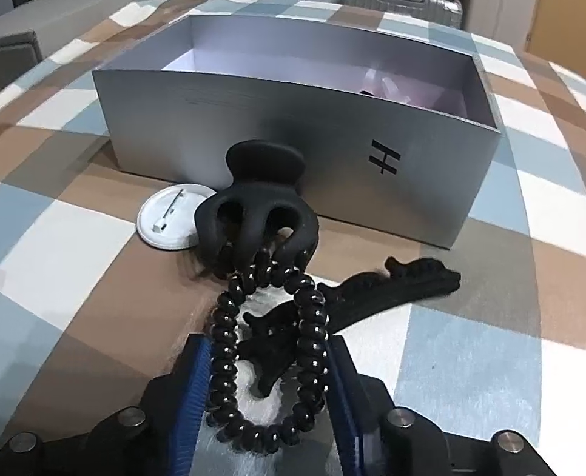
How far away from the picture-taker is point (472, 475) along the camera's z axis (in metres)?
0.06

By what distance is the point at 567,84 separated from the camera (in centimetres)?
36.0

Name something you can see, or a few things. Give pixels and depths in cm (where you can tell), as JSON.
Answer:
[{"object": "checked tablecloth", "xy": [470, 373], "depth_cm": 12.5}, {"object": "white pin badge", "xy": [173, 216], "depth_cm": 17.0}, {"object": "long black clip", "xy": [391, 288], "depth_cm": 13.8}, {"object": "open silver box", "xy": [294, 143], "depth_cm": 15.0}, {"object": "black spiral hair tie", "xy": [267, 361]}]

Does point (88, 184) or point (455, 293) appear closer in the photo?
point (455, 293)

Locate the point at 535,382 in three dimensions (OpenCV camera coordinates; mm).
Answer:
(100, 57, 121)

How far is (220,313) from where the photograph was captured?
0.12m

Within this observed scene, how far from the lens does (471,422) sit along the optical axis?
0.11 metres

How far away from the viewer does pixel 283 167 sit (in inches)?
5.61

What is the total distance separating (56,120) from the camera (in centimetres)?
24.4

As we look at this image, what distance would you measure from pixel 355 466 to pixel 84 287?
0.435 feet

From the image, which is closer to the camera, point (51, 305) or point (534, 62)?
point (51, 305)

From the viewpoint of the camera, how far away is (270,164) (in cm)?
14.2

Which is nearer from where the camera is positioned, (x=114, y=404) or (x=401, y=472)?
(x=401, y=472)

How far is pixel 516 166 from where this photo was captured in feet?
0.71

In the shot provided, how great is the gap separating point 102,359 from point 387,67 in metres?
0.21

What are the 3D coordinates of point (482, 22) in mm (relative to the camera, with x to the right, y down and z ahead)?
(810, -906, 1235)

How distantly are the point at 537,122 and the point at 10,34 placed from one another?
24.63 inches

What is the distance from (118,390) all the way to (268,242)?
0.08m
